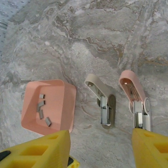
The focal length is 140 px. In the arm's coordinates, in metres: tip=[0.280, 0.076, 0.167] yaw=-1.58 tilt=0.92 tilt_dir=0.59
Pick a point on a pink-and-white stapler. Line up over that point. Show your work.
Pink-and-white stapler: at (136, 101)
Going straight down, the gripper lands at: (159, 127)
Error right in the picture: about -0.025 m
Error up in the picture: about 0.042 m
Picture right, in the arm's axes = (cos(yaw), sin(yaw)) = (cos(-1.58), sin(-1.58)) = (-0.009, -1.000)
Picture up, in the arm's axes = (-sin(yaw), cos(yaw)) = (1.000, -0.009)
Move = error right * picture right + error up * picture up = -0.025 * (-0.009, -1.000) + 0.042 * (1.000, -0.009) = (0.042, 0.025) m
Goal = tip + move = (0.280, 0.076) + (0.042, 0.025) = (0.322, 0.101) m
Length of the move = sqrt(0.042^2 + 0.025^2) = 0.049 m
Lined up before moving (within 0.02 m)? 0.049 >= 0.02, so no
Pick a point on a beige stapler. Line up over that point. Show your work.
Beige stapler: at (102, 104)
Going straight down, the gripper lands at: (159, 127)
Error right in the picture: about -0.091 m
Error up in the picture: about 0.043 m
Picture right, in the arm's axes = (cos(yaw), sin(yaw)) = (cos(-1.58), sin(-1.58)) = (-0.009, -1.000)
Picture up, in the arm's axes = (-sin(yaw), cos(yaw)) = (1.000, -0.009)
Move = error right * picture right + error up * picture up = -0.091 * (-0.009, -1.000) + 0.043 * (1.000, -0.009) = (0.044, 0.091) m
Goal = tip + move = (0.280, 0.076) + (0.044, 0.091) = (0.324, 0.167) m
Length of the move = sqrt(0.044^2 + 0.091^2) = 0.101 m
Lined up before moving (within 0.02 m)? 0.101 >= 0.02, so no
